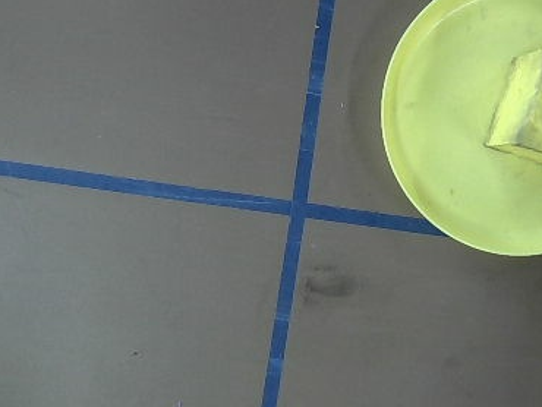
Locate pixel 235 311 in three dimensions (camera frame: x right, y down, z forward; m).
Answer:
(-0.024, 0.072, 0.453)

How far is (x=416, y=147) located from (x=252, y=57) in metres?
0.123

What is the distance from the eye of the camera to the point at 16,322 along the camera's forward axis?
1.481ft

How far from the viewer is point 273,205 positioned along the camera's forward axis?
45.0 centimetres

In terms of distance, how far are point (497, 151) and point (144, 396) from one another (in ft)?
0.940

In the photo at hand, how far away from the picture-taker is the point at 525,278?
454mm

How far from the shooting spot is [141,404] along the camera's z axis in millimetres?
455

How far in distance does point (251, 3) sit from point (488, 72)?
163mm

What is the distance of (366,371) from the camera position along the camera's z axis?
0.456 metres

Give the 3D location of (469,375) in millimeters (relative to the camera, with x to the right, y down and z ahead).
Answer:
(136, 118, 457)

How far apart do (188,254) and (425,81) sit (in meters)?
0.194

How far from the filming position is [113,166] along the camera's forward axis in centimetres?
44.8

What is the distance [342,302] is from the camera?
454 mm

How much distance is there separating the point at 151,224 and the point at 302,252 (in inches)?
3.98

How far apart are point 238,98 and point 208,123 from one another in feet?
0.083

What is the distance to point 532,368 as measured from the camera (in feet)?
1.499

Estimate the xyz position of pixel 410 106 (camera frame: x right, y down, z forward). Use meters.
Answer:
(0.092, -0.064, 0.444)

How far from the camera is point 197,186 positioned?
449 millimetres
